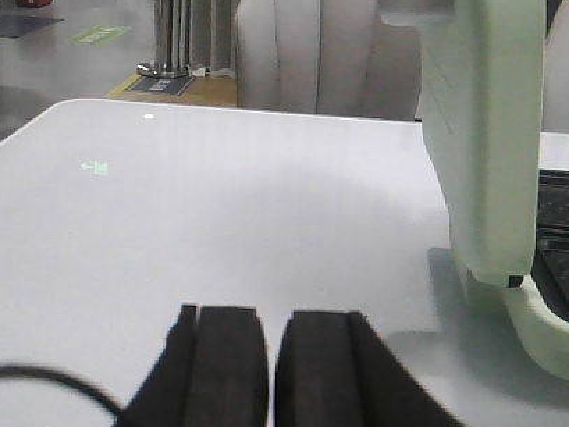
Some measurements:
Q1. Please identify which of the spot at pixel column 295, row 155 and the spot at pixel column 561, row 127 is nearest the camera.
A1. spot at pixel column 295, row 155

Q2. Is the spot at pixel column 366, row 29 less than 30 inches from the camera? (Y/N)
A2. N

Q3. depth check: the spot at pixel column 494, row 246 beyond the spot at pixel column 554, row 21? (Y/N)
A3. N

